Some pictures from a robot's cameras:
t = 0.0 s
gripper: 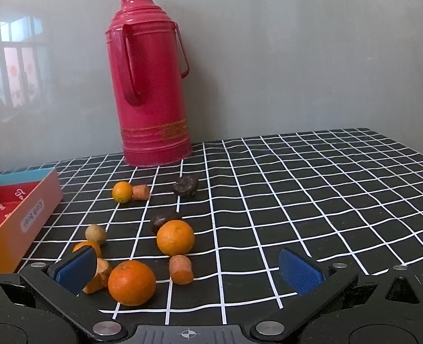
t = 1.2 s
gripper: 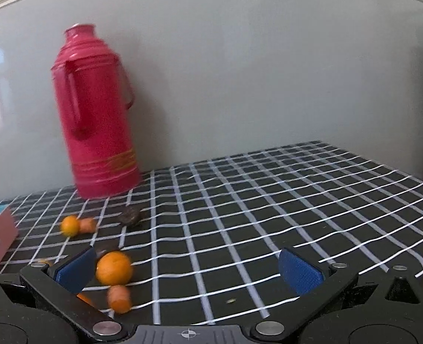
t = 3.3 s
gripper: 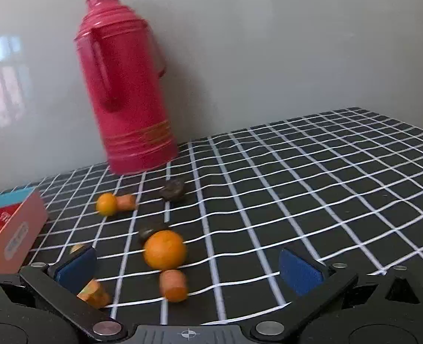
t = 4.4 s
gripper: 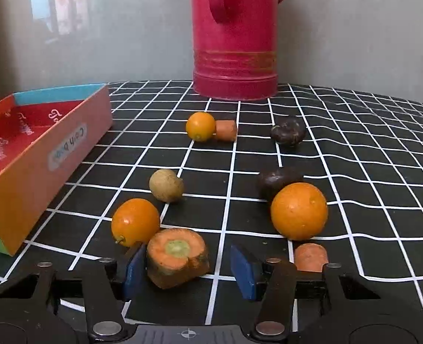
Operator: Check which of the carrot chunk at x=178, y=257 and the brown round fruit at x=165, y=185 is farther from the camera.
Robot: The brown round fruit
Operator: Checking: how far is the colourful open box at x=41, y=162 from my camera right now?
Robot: 19.6 cm
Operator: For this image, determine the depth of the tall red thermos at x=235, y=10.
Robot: 35.7 cm
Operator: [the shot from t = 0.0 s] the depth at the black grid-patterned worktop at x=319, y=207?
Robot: 35.2 cm
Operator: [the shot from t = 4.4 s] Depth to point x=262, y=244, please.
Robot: 18.1 cm
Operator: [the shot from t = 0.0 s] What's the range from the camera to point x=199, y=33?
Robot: 60.6 cm
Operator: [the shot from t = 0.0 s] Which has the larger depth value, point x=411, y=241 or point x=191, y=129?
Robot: Point x=191, y=129
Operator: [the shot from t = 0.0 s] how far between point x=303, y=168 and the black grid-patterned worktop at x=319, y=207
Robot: 13.8 cm
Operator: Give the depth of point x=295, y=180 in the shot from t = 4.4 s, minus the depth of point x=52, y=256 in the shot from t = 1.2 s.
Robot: -13.8 cm
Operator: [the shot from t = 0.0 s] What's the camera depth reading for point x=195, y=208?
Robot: 37.7 cm
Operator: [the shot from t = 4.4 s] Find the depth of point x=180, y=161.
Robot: 27.3 cm
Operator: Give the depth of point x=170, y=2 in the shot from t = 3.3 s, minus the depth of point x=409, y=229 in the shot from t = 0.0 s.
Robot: 27.6 cm
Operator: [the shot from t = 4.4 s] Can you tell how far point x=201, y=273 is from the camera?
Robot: 15.4 cm
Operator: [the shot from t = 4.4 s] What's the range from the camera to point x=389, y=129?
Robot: 35.7 cm
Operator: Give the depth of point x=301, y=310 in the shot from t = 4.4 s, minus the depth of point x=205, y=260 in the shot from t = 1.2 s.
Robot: -18.4 cm
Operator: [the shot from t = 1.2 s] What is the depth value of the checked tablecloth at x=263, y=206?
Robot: 42.5 cm
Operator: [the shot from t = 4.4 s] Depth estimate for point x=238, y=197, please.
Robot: 22.5 cm
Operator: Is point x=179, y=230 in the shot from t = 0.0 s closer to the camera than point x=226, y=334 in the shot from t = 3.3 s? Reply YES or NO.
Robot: NO
